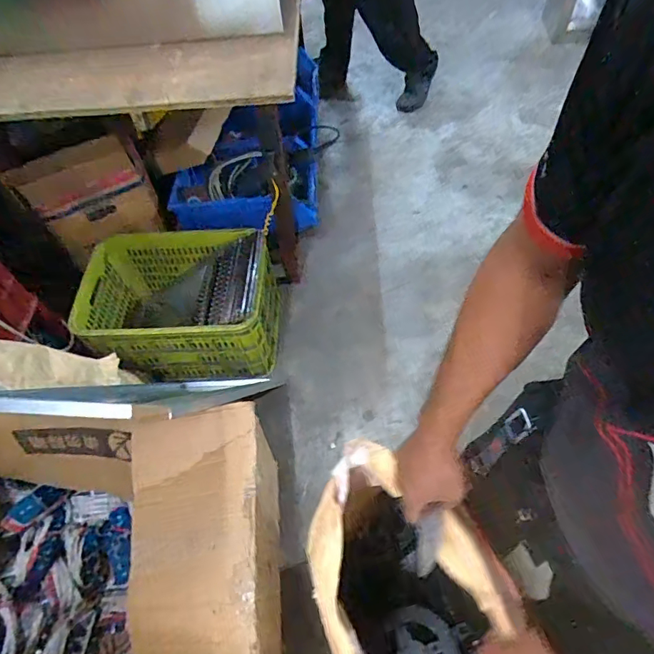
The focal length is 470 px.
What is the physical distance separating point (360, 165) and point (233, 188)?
582 mm

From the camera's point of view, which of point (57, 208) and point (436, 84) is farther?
point (436, 84)

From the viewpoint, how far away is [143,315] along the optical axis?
4.988 feet

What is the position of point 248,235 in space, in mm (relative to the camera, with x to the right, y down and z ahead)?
(-226, -263, 1369)

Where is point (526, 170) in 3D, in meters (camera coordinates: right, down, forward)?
(0.817, -0.642, 1.942)

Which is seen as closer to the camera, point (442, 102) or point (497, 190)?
point (497, 190)

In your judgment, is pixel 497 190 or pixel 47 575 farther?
pixel 497 190

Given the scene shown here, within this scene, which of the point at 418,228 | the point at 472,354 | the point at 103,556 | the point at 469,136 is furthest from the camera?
the point at 469,136

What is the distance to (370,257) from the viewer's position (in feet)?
5.42

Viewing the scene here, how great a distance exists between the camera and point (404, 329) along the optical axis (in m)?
1.48

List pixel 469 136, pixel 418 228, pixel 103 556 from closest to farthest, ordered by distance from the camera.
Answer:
pixel 103 556
pixel 418 228
pixel 469 136

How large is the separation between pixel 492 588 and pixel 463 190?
1629 millimetres

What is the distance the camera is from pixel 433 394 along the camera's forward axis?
1.797 ft

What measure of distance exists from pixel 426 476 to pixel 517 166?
5.645 ft

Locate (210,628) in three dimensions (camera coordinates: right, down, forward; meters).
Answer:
(-0.153, 0.398, 0.625)

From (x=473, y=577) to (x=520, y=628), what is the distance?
0.07 metres

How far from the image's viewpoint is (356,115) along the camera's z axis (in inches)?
90.76

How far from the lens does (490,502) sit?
69.3 cm

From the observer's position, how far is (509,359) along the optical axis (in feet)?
1.58

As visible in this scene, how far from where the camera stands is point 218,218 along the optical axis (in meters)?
1.54

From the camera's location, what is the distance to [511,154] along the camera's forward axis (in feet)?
6.52

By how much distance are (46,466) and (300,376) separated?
0.72 m

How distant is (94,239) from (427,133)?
55.97 inches
